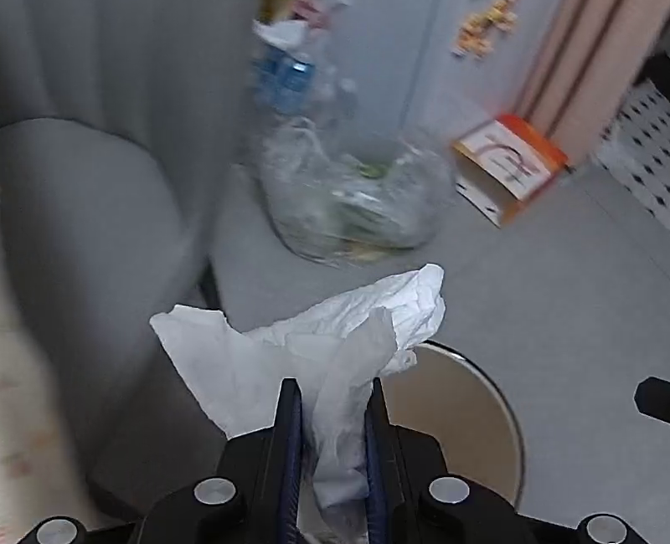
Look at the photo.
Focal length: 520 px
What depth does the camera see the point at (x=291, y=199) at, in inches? ~37.5 inches
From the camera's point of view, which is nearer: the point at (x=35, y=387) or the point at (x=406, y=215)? The point at (x=35, y=387)
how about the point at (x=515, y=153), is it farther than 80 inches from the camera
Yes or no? No
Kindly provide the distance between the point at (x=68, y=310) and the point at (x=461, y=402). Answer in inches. ~16.5 inches
